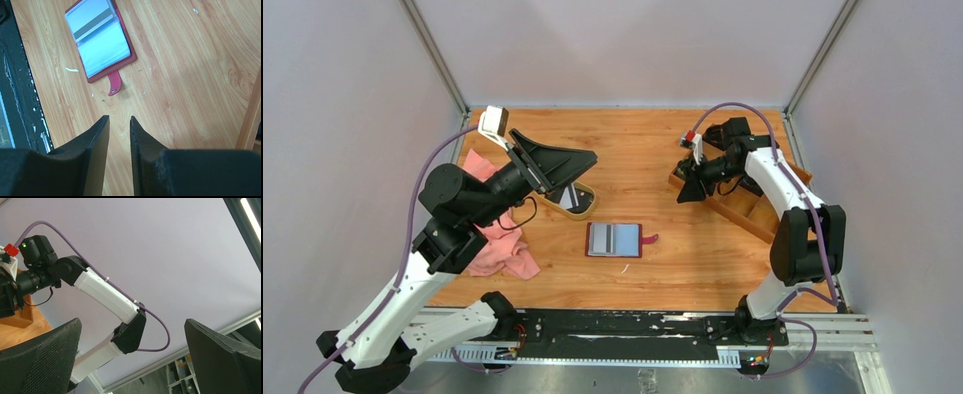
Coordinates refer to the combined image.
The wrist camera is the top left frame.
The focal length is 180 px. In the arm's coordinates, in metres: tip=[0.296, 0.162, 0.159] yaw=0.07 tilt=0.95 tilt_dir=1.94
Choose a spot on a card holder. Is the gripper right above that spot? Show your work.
Card holder: at (100, 39)
Spot straight below the gripper: (156, 111)
Error right in the image ≈ -0.094 m
Error up in the image ≈ 0.126 m
Image right, in the arm's axes = (cos(yaw), sin(yaw)) = (cos(0.07), sin(0.07)) = (0.998, 0.070)
Image up, in the arm's axes = (-sin(yaw), cos(yaw)) = (-0.070, 0.998)
Move = error right × image right + error up × image up = -0.094 × (0.998, 0.070) + 0.126 × (-0.070, 0.998) = (-0.103, 0.119) m
Target = tip + move = (0.296, 0.162) + (-0.103, 0.119) = (0.193, 0.281) m
Distance to move = √((-0.103)² + 0.119²) = 0.157 m
Lined up (within 0.02 m)? 0.157 ≥ 0.02, so no
